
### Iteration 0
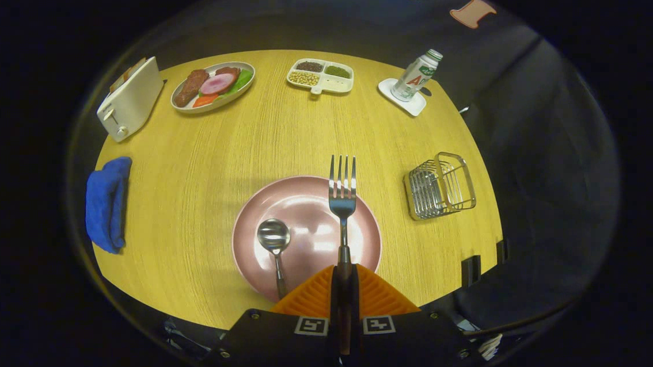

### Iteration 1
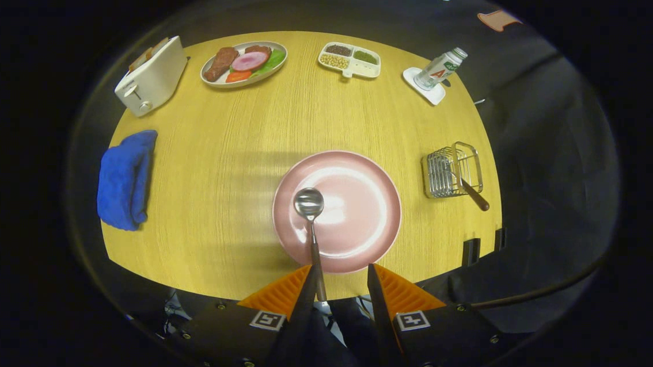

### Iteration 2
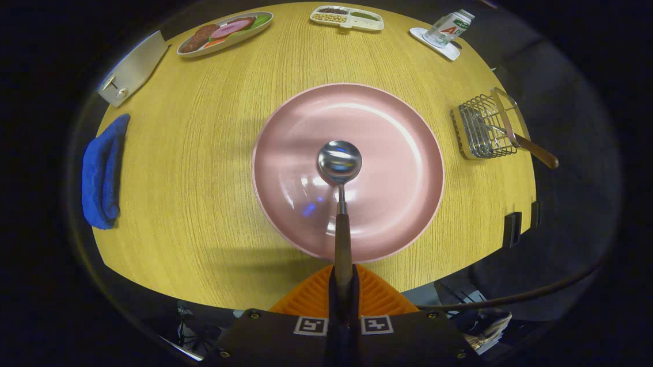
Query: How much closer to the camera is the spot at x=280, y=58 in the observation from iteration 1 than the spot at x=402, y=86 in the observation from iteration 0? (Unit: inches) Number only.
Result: 3.0
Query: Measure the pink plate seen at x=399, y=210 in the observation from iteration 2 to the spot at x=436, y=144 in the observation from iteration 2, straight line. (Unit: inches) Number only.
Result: 3.8
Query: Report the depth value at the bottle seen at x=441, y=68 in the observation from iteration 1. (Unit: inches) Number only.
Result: 12.1
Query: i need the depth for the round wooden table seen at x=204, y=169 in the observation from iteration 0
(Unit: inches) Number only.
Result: 9.9
